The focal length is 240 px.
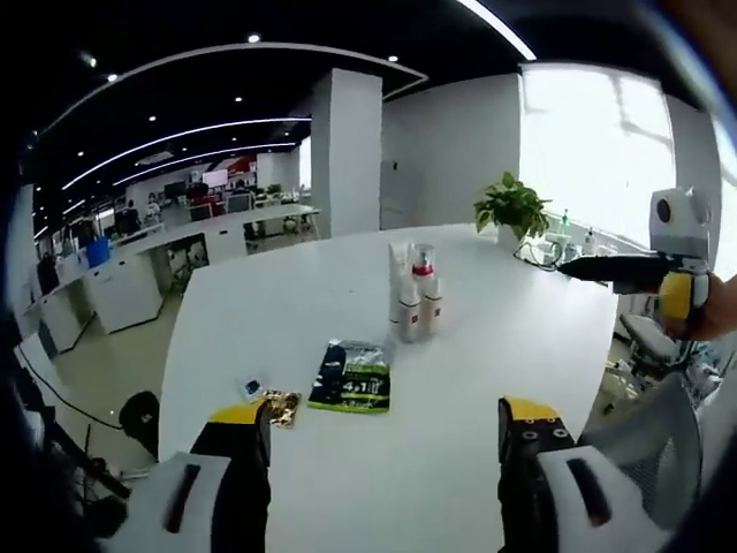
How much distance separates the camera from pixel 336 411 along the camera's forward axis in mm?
301

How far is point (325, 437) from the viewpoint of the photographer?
10.33 inches

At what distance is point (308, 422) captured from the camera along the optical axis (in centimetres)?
28.1

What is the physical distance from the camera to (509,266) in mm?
840

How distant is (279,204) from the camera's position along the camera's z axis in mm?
4391

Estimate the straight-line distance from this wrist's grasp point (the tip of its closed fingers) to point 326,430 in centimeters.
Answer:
20.7

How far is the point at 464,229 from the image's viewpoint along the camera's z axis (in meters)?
1.419

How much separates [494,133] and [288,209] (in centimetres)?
252.8

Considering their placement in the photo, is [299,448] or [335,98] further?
[335,98]

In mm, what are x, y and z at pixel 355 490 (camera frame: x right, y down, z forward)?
(-28, 216, 199)

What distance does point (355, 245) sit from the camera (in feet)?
3.350

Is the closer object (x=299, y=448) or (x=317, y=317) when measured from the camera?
(x=299, y=448)

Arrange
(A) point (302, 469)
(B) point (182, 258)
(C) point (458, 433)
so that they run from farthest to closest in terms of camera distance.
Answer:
1. (B) point (182, 258)
2. (C) point (458, 433)
3. (A) point (302, 469)

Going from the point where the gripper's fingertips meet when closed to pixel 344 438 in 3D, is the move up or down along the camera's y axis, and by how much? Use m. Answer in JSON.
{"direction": "down", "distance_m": 0.133}

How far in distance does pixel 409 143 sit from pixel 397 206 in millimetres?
1007

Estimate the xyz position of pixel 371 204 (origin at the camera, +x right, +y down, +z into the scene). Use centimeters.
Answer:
(-11.9, -109.7, 293.0)

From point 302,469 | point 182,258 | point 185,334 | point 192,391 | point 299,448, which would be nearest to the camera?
point 302,469

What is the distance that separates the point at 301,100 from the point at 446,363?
479.8 cm

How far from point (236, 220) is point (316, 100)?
182.4 centimetres

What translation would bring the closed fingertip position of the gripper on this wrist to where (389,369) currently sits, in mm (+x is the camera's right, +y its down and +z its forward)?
(17, 73, 249)

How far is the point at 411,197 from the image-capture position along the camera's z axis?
10.833 feet

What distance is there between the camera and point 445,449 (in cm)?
24.5

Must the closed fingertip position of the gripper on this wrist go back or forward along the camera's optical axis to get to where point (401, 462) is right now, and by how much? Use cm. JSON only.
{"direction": "forward", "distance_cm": 10.9}

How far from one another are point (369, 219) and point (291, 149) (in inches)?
159.42

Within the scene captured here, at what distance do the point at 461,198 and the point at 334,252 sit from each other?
2305mm

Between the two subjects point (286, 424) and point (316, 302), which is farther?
point (316, 302)

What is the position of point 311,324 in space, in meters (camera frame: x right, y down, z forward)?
(-0.145, 0.068, 0.493)
